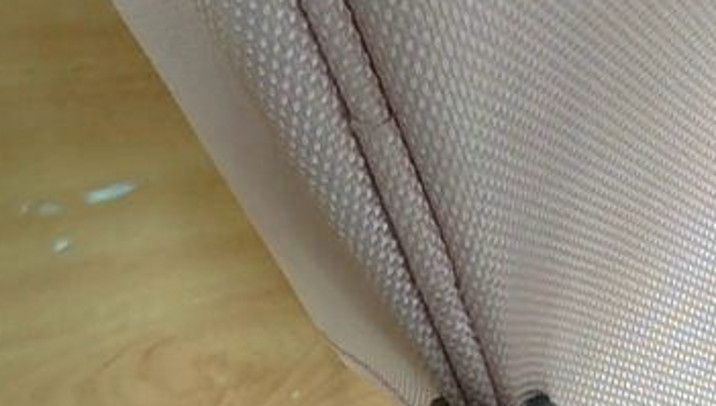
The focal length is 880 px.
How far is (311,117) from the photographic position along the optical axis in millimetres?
103

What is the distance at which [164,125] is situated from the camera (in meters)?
0.18

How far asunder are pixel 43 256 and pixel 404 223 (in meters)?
0.10

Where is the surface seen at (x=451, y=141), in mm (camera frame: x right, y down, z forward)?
(11, -7, 106)

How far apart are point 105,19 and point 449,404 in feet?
0.32

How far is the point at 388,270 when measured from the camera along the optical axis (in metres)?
0.11

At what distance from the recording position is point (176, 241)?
193mm

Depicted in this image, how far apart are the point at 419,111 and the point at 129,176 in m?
0.10

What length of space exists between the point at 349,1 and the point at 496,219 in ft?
0.11

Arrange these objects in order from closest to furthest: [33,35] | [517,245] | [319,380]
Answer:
[517,245] < [33,35] < [319,380]

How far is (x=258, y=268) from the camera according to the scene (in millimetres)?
204

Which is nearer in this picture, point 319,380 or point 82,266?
point 82,266

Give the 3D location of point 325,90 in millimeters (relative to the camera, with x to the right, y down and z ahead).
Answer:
(-3, -12, 103)

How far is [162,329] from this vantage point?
0.648 ft

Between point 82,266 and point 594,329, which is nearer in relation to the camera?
point 594,329

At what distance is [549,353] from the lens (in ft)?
0.43

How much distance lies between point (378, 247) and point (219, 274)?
0.311ft

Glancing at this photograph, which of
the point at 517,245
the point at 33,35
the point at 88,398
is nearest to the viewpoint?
the point at 517,245

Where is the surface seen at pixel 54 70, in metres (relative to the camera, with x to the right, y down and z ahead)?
(-0.053, -0.023, 0.174)

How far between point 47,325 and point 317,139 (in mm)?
104

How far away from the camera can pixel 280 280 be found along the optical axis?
0.21 metres

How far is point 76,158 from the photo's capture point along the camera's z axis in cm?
18.0

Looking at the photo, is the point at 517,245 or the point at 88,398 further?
the point at 88,398
